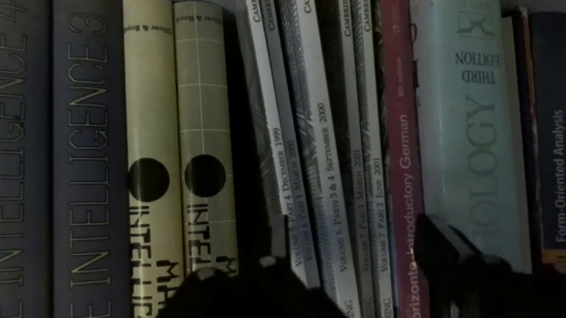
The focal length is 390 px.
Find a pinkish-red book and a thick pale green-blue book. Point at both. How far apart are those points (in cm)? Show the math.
Pinkish-red book: at (404, 181), depth ~ 18.3 cm
Thick pale green-blue book: at (481, 124), depth ~ 17.8 cm
Offset across the image ~ 4.3 cm
Depth offset = 18.3 - 17.8 = 0.5 cm
Distance = sqrt(offset across the image**2 + depth offset**2) = sqrt(4.3**2 + 0.5**2) = 4.3 cm
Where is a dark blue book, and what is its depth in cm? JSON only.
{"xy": [556, 136], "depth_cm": 21.8}
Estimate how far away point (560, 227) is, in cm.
21.6
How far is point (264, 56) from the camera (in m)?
0.176
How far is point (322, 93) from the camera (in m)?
0.166
